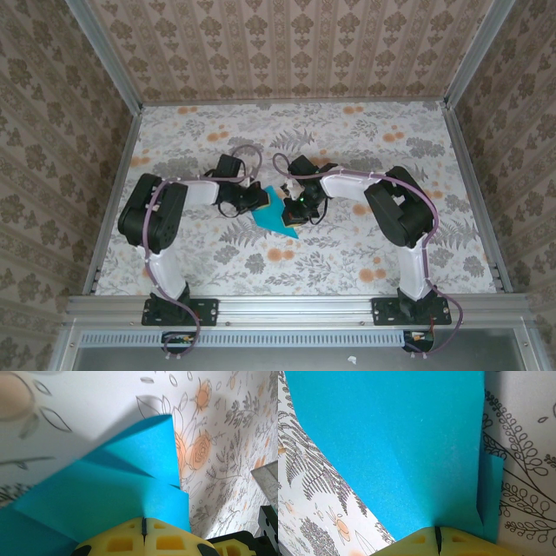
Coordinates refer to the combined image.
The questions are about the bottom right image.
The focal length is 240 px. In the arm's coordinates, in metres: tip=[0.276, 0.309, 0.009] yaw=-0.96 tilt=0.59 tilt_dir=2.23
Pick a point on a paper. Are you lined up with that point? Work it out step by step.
Paper: pixel (391, 413)
Where the gripper would land: (442, 536)
Gap right in the image ≈ -0.016 m
Gap up in the image ≈ 0.050 m
Image right, in the arm's axes = (cos(yaw), sin(yaw)) = (cos(-0.96), sin(-0.96)) = (0.574, -0.819)
Image up, in the arm's axes = (-sin(yaw), cos(yaw)) = (0.819, 0.574)
Move = gap right × image right + gap up × image up = -0.016 × (0.574, -0.819) + 0.050 × (0.819, 0.574) = (0.032, 0.042) m
Target = tip + move = (0.276, 0.309) + (0.032, 0.042) = (0.308, 0.351) m
Length of the move = √(0.032² + 0.042²) = 0.053 m
Lined up (within 0.02 m)? 0.053 ≥ 0.02, so no
